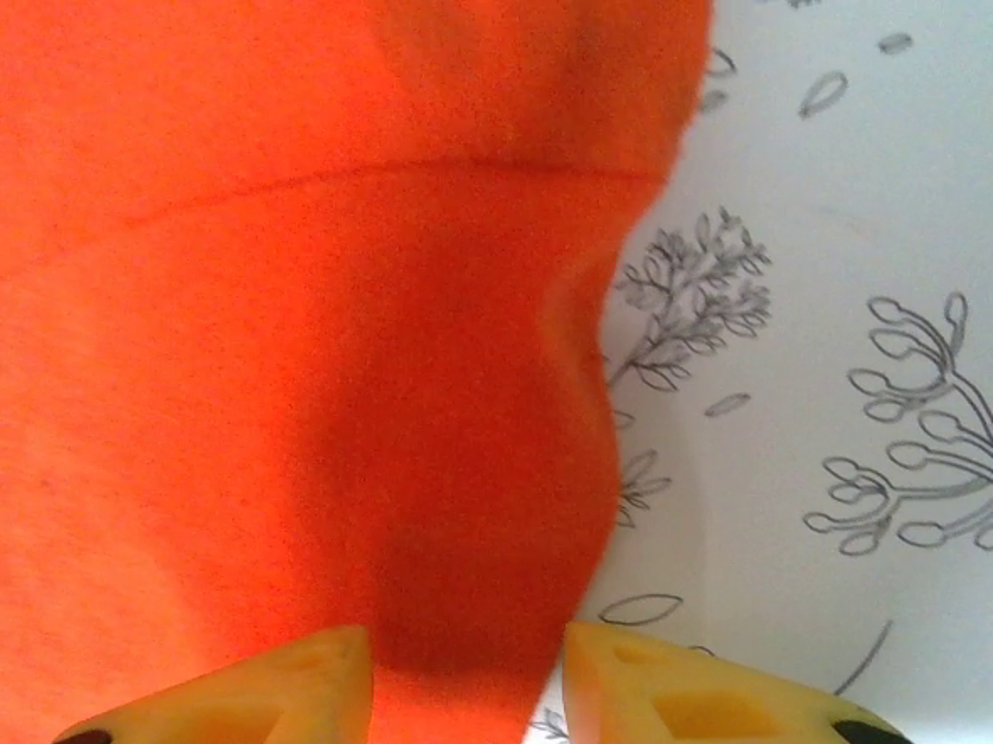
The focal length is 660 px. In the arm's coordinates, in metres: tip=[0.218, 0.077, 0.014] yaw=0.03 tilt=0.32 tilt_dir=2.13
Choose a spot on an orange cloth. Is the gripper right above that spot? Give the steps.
Orange cloth: pixel (265, 261)
Going straight down, the gripper lands at: (469, 647)
Gap right in the image ≈ -0.028 m
Gap up in the image ≈ 0.055 m
Image right, in the arm's axes = (cos(yaw), sin(yaw)) = (cos(0.03), sin(0.03)) = (1.000, 0.030)
Image up, in the arm's axes = (-sin(yaw), cos(yaw)) = (-0.030, 1.000)
Move = gap right × image right + gap up × image up = -0.028 × (1.000, 0.030) + 0.055 × (-0.030, 1.000) = (-0.030, 0.054) m
New position = tip + move = (0.218, 0.077) + (-0.030, 0.054) = (0.188, 0.131) m
Distance to move = √((-0.030)² + 0.054²) = 0.062 m
Lined up (within 0.02 m)? 0.062 ≥ 0.02, so no
